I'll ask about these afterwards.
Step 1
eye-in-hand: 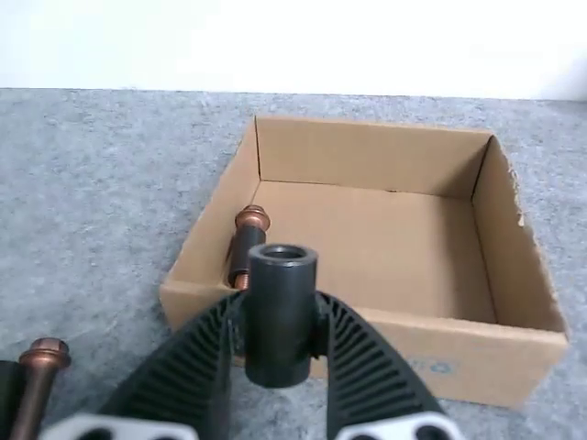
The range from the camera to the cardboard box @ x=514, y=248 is 20 centimeters.
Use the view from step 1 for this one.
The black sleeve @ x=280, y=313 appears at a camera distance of 11 centimeters.
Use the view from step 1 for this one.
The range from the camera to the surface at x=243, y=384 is 18 centimeters.
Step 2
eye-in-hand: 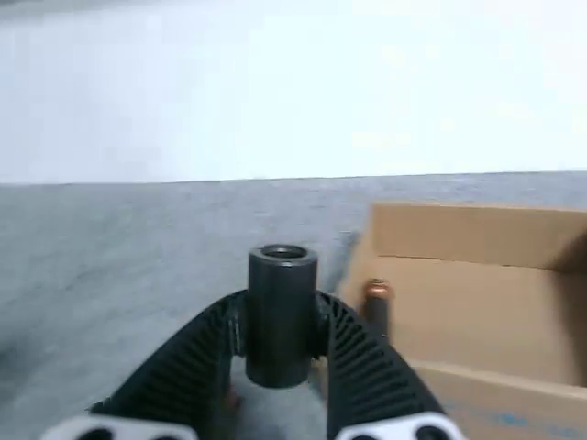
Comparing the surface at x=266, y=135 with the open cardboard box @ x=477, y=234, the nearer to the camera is the open cardboard box @ x=477, y=234.
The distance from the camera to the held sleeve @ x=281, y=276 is 11 centimeters.
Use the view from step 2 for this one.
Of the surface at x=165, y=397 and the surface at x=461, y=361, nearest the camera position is the surface at x=165, y=397.
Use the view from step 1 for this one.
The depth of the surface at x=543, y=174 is 31 centimeters.
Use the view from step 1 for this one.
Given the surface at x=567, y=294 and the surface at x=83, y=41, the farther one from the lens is the surface at x=83, y=41.
